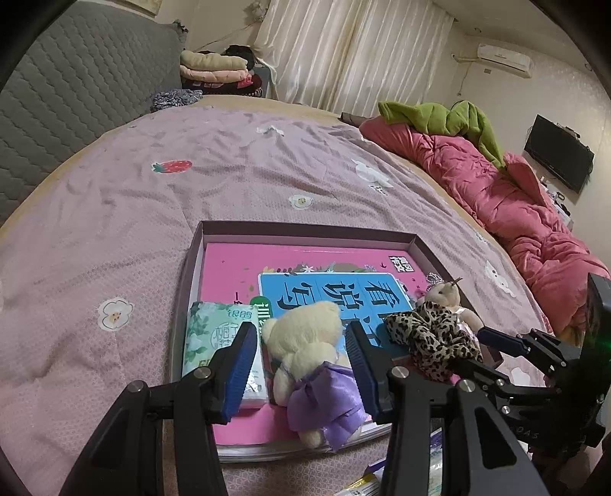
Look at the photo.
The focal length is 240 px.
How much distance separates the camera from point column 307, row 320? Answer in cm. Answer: 15.9
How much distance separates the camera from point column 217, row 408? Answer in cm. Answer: 6.4
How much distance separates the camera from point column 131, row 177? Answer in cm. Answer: 28.8
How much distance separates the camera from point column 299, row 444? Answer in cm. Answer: 11.6
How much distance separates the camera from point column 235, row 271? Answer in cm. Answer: 23.2
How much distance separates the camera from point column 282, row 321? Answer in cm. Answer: 16.2
